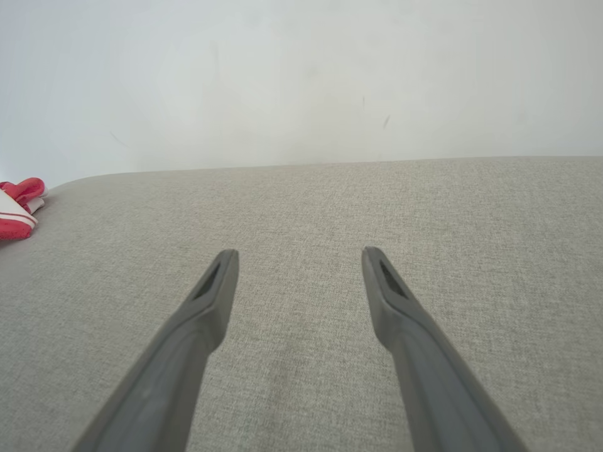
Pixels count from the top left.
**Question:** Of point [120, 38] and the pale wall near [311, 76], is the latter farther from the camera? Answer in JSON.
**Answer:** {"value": false}

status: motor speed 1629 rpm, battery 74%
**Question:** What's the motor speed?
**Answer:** 1629 rpm

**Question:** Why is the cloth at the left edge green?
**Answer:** It's not green; it's red and white.

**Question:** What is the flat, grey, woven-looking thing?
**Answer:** It looks like a fabric-covered surface.

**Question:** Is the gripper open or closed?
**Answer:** The gripper is open, with its two fingers apart.

